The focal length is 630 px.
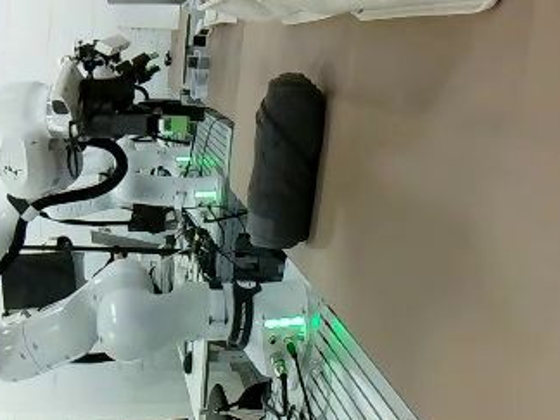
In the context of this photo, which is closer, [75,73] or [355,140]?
[355,140]

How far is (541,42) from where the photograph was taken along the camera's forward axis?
369 millimetres

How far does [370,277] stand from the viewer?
596 mm

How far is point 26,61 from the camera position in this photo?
4536mm

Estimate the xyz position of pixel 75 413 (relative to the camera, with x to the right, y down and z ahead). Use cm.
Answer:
(-138.5, 136.8, 393.7)

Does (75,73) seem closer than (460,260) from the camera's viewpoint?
No

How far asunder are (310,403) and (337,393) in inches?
5.23

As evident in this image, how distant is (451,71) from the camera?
0.477 metres

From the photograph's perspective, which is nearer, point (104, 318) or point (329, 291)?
point (329, 291)

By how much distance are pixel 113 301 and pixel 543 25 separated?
86.5 cm

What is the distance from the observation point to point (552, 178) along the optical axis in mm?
357

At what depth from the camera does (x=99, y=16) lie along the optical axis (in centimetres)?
464.9

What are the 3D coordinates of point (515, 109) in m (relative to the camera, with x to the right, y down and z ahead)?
(0.156, -0.069, 0.395)

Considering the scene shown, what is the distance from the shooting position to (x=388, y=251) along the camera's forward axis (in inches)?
22.25

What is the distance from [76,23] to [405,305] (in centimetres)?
468.0

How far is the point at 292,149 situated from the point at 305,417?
0.618m

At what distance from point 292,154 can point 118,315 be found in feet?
1.595

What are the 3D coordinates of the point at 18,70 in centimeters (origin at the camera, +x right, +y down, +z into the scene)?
(-200.3, -113.4, 452.7)

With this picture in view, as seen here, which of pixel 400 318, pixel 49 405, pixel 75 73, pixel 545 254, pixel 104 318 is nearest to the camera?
pixel 545 254

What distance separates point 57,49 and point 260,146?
171.97 inches

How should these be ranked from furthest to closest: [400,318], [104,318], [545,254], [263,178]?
[104,318] → [263,178] → [400,318] → [545,254]

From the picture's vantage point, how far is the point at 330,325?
3.474ft

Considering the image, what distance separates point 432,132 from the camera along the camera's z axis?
501mm
